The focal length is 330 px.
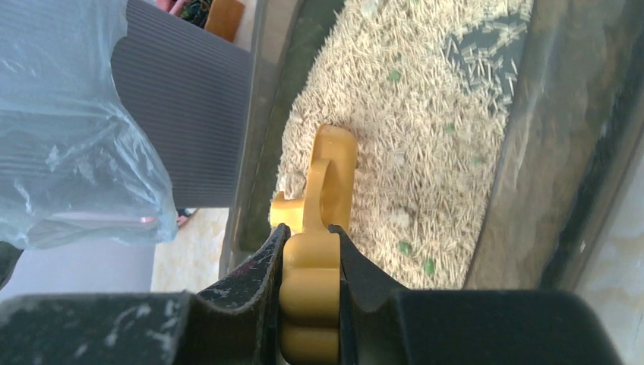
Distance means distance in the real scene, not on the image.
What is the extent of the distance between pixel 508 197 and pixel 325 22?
0.197 meters

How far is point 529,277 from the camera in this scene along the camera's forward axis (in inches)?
7.13

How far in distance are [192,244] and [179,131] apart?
335 millimetres

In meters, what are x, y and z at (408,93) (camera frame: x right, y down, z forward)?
(0.066, -0.070, 0.250)

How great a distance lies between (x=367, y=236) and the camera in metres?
0.255

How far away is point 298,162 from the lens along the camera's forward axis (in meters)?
0.297

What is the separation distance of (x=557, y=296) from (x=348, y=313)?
53 millimetres

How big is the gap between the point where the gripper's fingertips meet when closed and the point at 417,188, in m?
0.113

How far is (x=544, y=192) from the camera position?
181 millimetres

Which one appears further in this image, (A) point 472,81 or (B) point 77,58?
(B) point 77,58

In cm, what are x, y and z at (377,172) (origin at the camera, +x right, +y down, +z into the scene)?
(4.3, -0.9, 25.7)

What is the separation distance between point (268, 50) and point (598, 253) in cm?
25.1

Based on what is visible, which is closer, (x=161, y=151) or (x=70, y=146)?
(x=70, y=146)

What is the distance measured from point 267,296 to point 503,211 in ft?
0.545

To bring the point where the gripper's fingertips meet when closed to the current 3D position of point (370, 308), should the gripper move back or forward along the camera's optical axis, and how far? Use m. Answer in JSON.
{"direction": "back", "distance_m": 0.093}

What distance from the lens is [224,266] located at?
302 mm

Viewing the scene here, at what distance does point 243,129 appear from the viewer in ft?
0.913

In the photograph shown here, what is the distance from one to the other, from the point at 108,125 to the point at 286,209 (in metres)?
0.174

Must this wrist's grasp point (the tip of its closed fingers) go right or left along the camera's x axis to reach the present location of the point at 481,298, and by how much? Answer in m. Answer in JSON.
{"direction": "right", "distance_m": 0.021}

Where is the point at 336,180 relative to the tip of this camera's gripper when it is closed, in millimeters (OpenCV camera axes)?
(13, -23, 66)

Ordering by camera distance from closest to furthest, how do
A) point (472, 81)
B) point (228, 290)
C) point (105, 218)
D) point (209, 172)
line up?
point (228, 290)
point (472, 81)
point (105, 218)
point (209, 172)

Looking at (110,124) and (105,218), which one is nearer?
(110,124)

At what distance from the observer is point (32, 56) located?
0.229 meters

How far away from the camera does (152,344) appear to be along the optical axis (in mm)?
32

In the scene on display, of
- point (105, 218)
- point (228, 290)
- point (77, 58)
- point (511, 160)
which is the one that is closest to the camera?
point (228, 290)

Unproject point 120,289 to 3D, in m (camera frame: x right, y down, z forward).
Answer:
(-0.479, 0.248, 0.771)

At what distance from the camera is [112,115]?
0.849 feet
